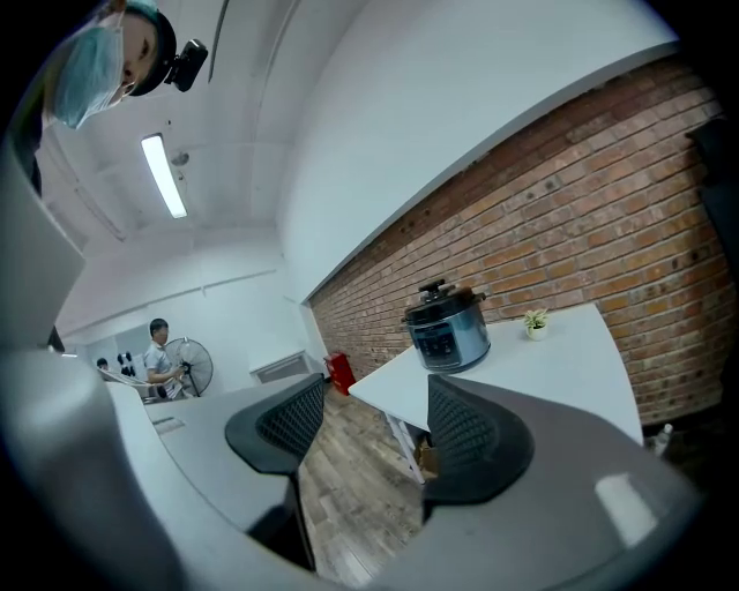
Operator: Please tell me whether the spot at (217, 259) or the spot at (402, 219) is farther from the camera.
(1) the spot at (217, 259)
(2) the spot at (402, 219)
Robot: 1
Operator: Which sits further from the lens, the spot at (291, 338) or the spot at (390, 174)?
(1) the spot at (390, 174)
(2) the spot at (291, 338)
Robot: 2
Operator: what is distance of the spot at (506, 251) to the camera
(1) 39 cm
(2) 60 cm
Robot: 2
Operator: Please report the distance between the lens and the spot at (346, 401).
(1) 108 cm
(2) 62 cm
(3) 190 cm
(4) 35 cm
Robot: 3
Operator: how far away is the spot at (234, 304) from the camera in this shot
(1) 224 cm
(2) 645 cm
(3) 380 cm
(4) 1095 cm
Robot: 1
